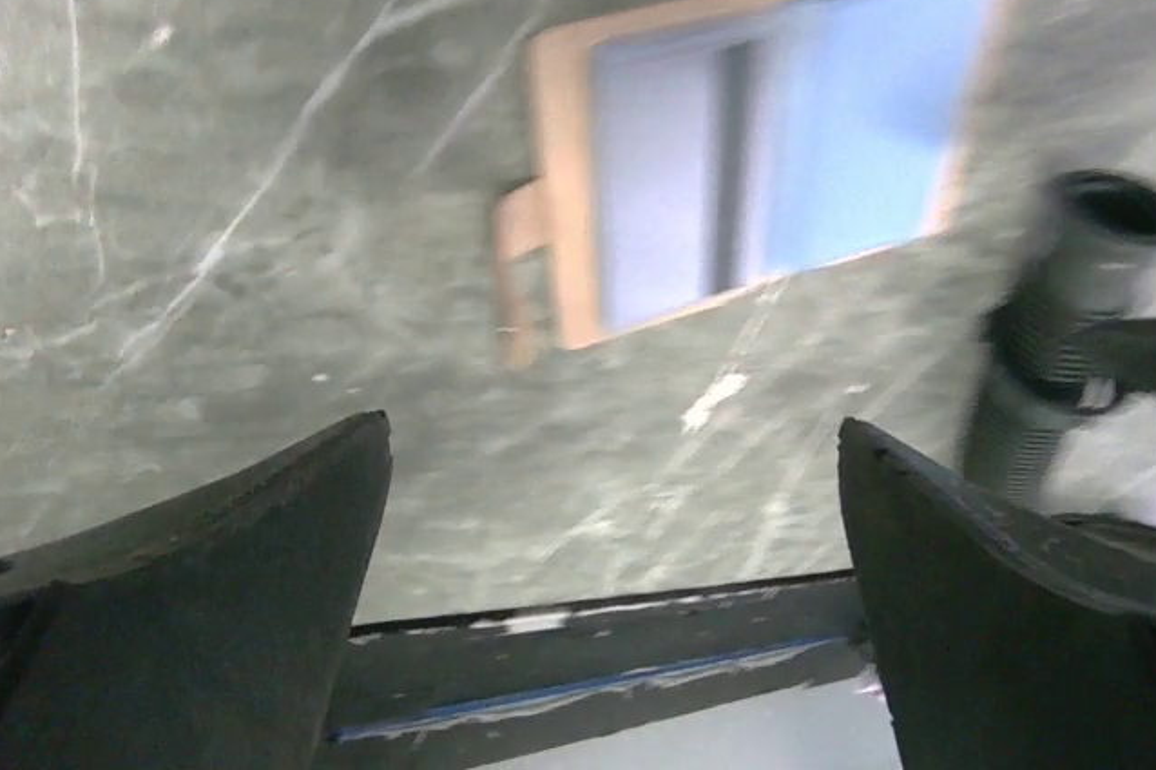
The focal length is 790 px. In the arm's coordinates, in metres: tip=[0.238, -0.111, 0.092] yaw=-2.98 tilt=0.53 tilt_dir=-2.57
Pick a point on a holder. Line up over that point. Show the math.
Holder: pixel (765, 154)
Going straight down, the gripper lands at: (461, 210)
Error right in the picture ≈ 0.092 m
Error up in the picture ≈ 0.001 m
Picture right, in the arm's axes = (cos(yaw), sin(yaw)) = (cos(-2.98), sin(-2.98)) = (-0.987, -0.161)
Picture up, in the arm's axes = (-sin(yaw), cos(yaw)) = (0.161, -0.987)
Move = error right × picture right + error up × picture up = 0.092 × (-0.987, -0.161) + 0.001 × (0.161, -0.987) = (-0.091, -0.016) m
Target = tip + move = (0.238, -0.111) + (-0.091, -0.016) = (0.147, -0.127) m
Length of the move = √((-0.091)² + (-0.016)²) = 0.092 m
Lined up already (within 0.02 m)? 0.092 ≥ 0.02, so no
